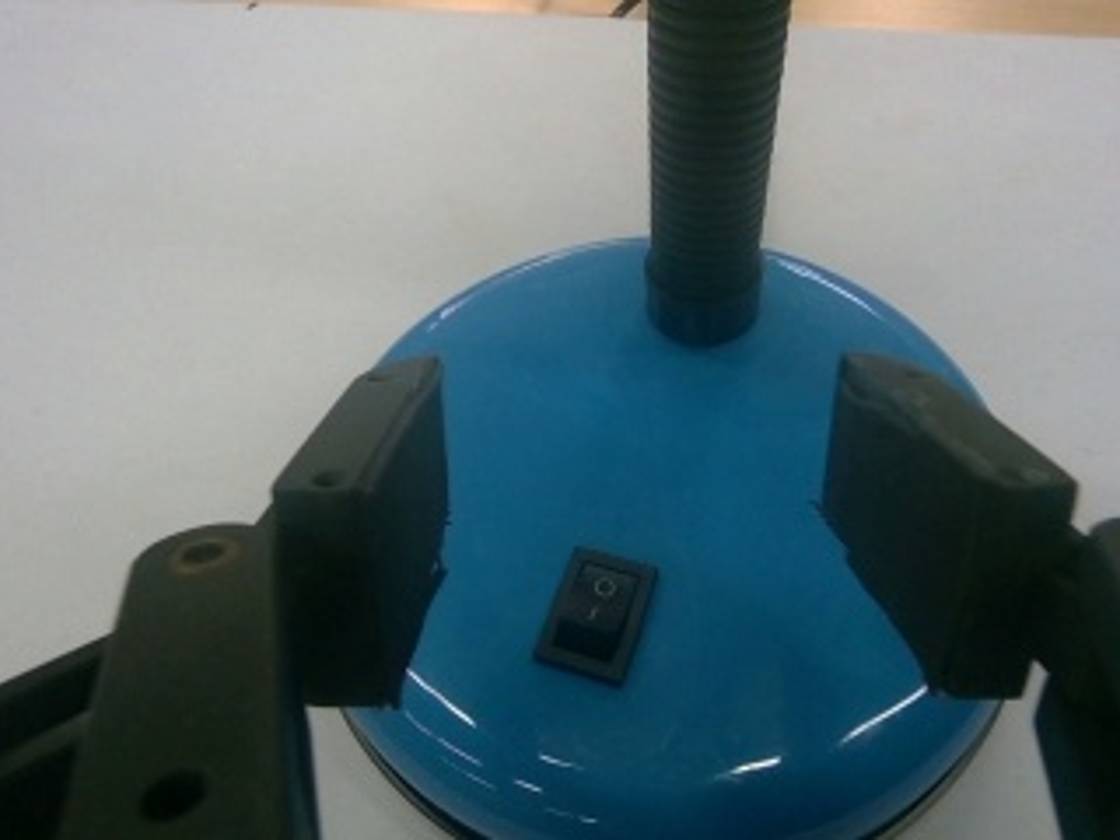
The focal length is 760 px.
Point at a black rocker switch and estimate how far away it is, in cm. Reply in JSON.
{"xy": [593, 628], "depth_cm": 12.2}
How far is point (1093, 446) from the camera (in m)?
0.165
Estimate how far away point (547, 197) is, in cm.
23.2
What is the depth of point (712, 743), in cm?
11.3
